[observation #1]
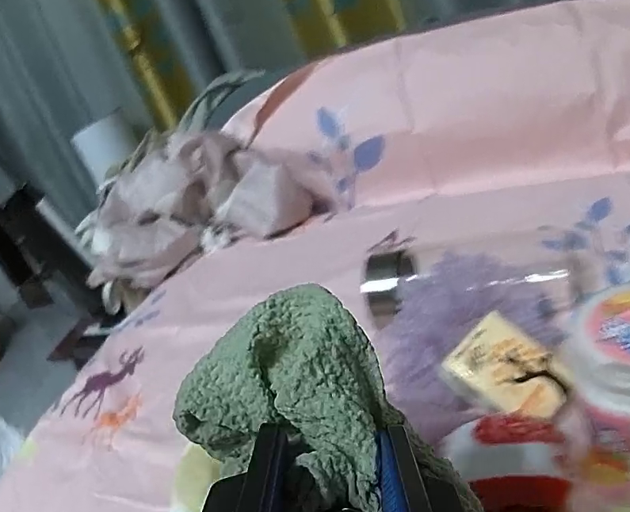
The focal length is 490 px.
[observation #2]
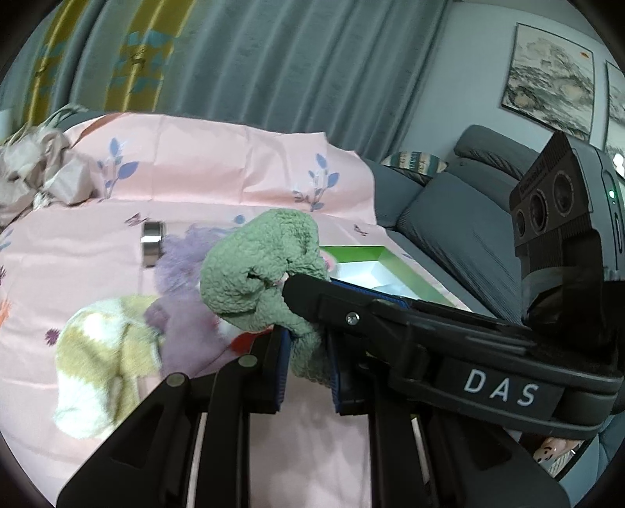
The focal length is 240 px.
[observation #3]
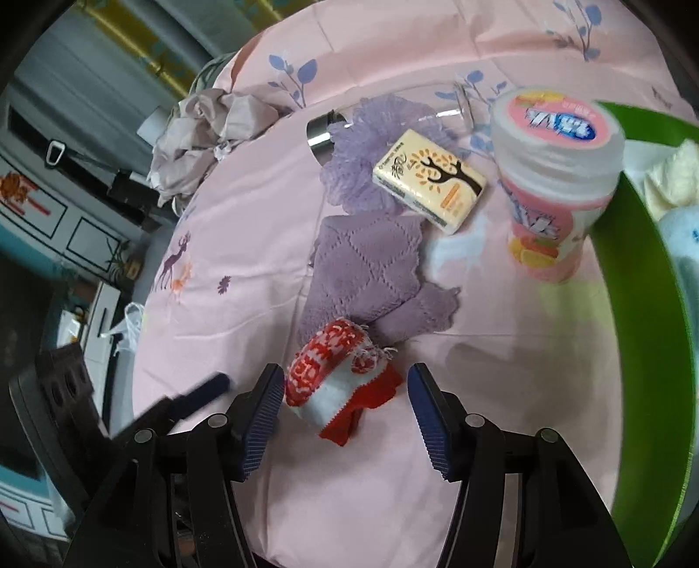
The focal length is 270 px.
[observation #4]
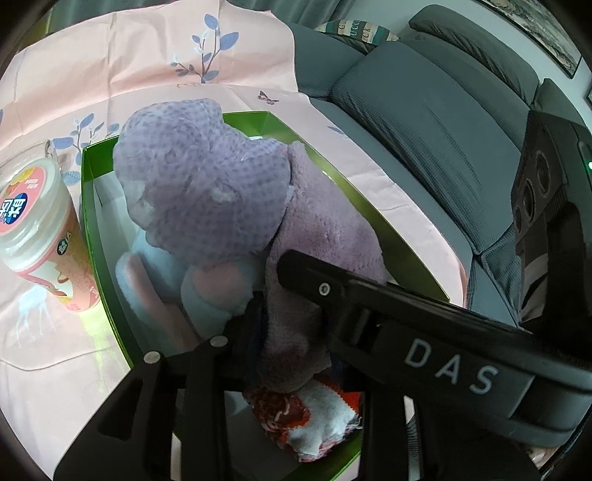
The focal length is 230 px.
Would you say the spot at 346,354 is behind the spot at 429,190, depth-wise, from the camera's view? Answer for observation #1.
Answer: Nope.
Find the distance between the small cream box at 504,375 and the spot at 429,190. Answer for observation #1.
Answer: Roughly 0.404 metres.
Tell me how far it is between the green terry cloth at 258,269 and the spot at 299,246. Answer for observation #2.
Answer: Roughly 0.026 metres.
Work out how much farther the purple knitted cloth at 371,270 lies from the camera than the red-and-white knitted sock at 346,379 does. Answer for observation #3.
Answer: Roughly 0.028 metres.
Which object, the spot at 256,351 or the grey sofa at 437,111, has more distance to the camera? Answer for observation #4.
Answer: The grey sofa at 437,111.
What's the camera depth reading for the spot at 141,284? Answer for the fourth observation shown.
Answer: Roughly 0.084 metres.
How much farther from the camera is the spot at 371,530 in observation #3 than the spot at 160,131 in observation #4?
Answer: 0.045 metres.
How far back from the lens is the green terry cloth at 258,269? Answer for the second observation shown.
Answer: Roughly 0.097 metres.
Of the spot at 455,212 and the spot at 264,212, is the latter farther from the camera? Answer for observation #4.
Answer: Nope.
